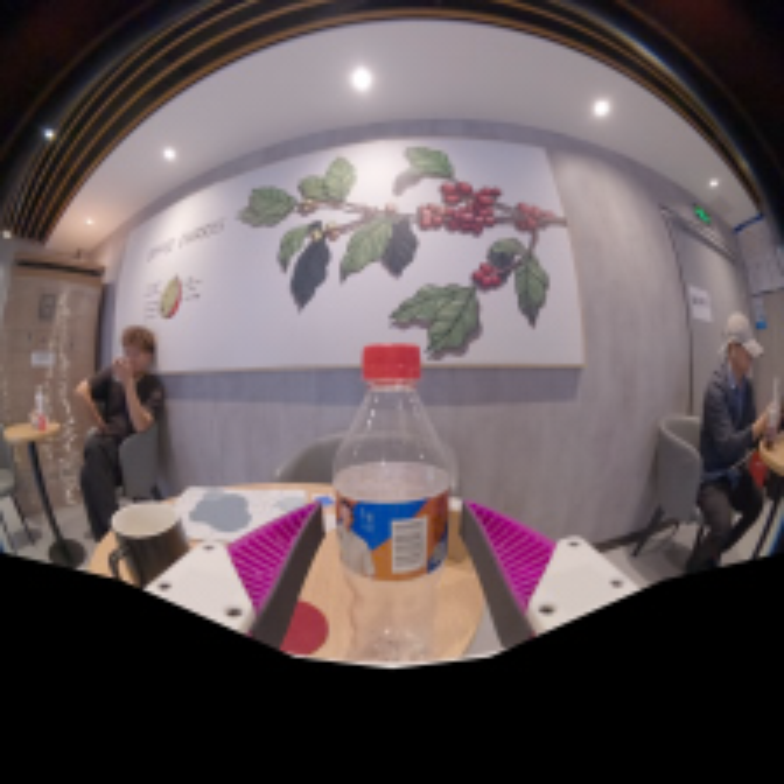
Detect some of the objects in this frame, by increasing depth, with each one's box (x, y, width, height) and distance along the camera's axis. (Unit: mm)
- red round coaster: [280, 602, 49, 52]; 204 mm
- small round wooden table: [91, 483, 395, 179]; 276 mm
- white paper sheet: [175, 486, 133, 56]; 430 mm
- gray chair: [273, 434, 185, 60]; 1132 mm
- coffee plant wall picture: [116, 136, 468, 235]; 1225 mm

